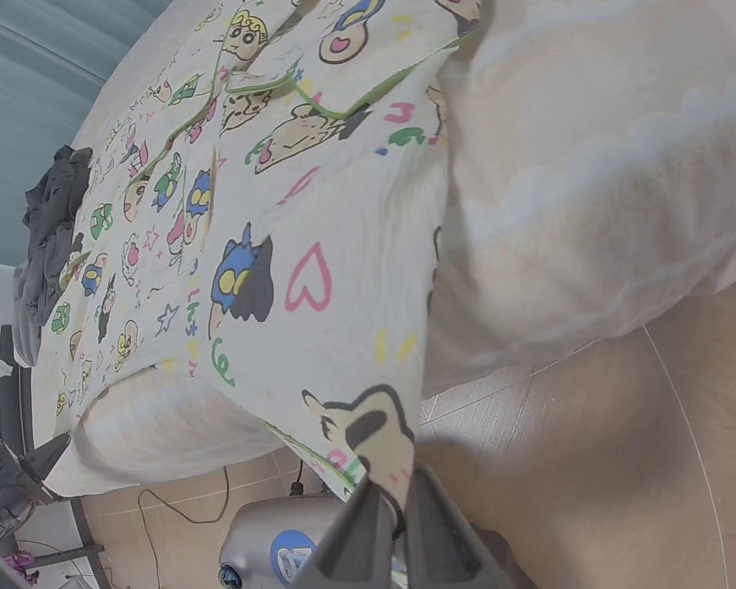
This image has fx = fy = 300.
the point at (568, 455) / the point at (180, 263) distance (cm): 53.9
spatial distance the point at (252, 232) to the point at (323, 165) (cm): 4.1
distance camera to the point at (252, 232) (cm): 12.6
